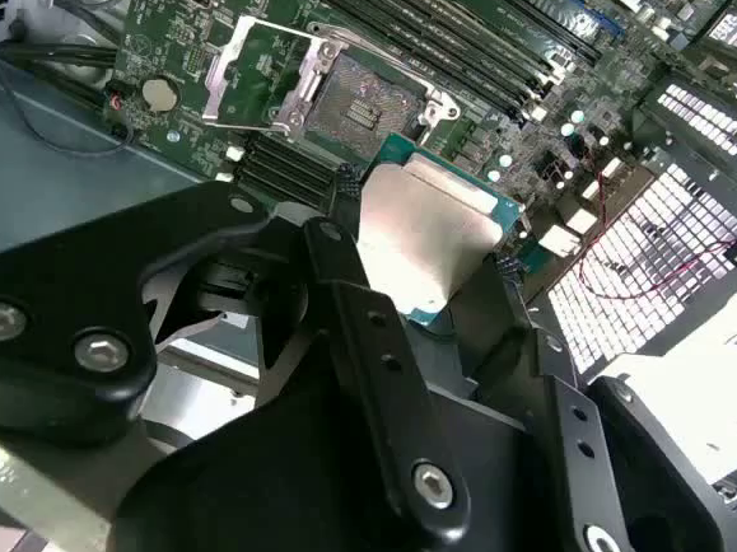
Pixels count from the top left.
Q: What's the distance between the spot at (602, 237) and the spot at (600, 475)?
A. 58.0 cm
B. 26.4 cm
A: B
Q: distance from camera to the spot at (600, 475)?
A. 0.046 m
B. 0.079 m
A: B
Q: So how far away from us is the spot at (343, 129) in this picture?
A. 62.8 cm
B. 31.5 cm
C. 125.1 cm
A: B
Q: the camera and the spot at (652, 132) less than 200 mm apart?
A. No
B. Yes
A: A
